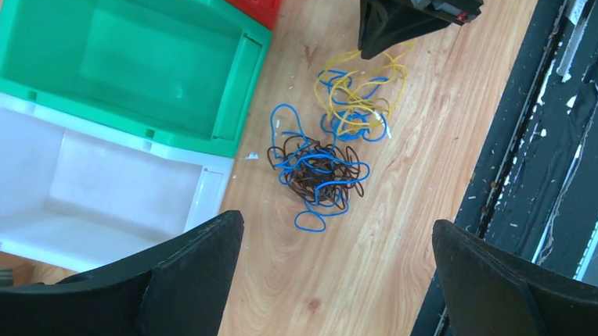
How far sideways must you move the gripper to be aligned with the black base rail at (x=548, y=145)?

Approximately 226 millimetres to the right.

Give me the side offset to the dark wedge at (x=395, y=24), measured from the fingertips.

My estimate is 40 millimetres to the right.

